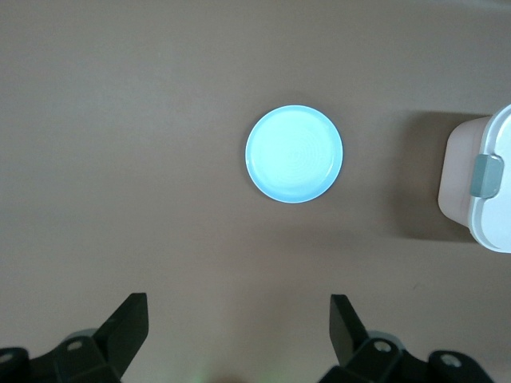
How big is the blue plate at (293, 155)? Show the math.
Actual size ≈ 18.5 cm
Opposite edges: (294, 105), (294, 203)
Apparent size = 203 − 105 = 98 px
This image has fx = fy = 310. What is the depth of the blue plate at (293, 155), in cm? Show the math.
Distance = focal length × actual size ÷ apparent size = 310 × 18.5 ÷ 98 = 58.5 cm
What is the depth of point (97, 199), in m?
0.618
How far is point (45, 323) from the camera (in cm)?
65.9
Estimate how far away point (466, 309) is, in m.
0.663
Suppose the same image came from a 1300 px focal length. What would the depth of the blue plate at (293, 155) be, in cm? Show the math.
Distance = focal length × actual size ÷ apparent size = 1300 × 18.5 ÷ 98 = 245.4 cm
